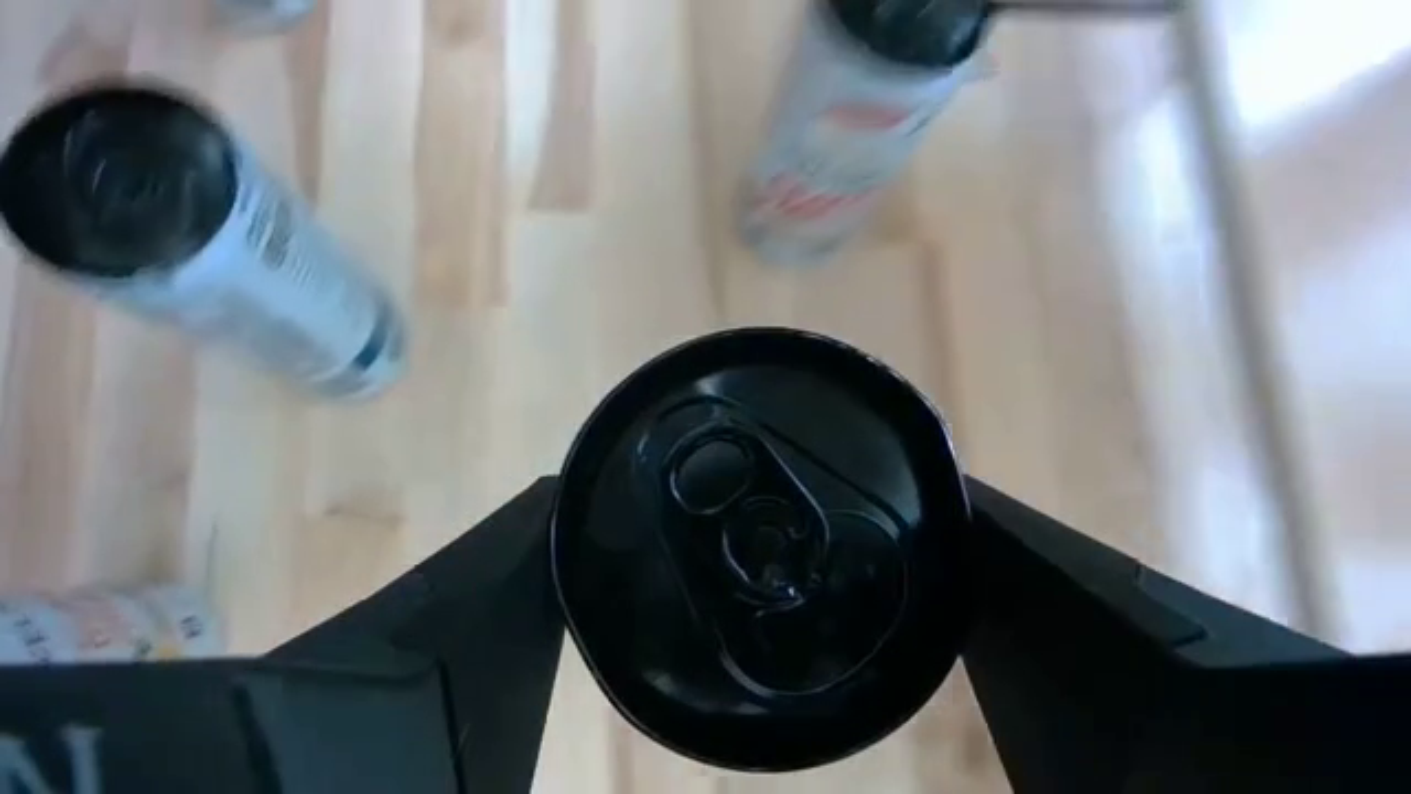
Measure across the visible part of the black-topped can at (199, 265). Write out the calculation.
True span ≈ 5.0 cm
Edges: (171, 323), (253, 159)
Apparent span = √((253 - 171)² + (323 - 159)²) = 183 px
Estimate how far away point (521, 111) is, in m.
0.360
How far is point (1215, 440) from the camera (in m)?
0.364
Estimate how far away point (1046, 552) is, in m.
0.078
